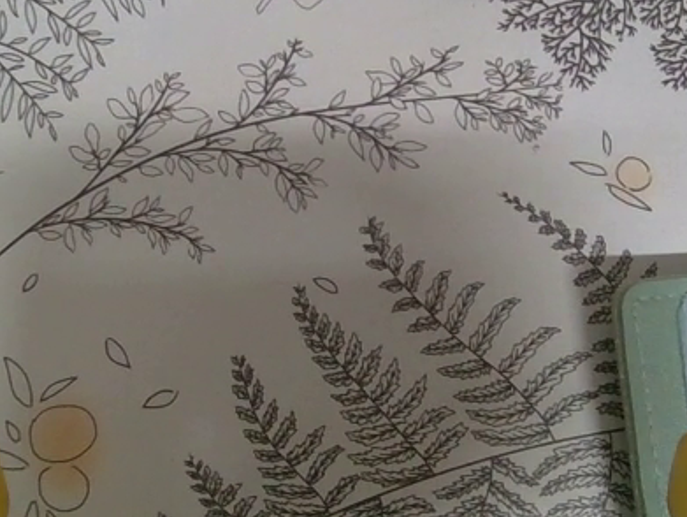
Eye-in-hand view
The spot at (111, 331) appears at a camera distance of 13 cm.
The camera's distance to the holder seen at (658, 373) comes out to 13 cm.
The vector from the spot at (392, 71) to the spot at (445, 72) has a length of 1 cm.
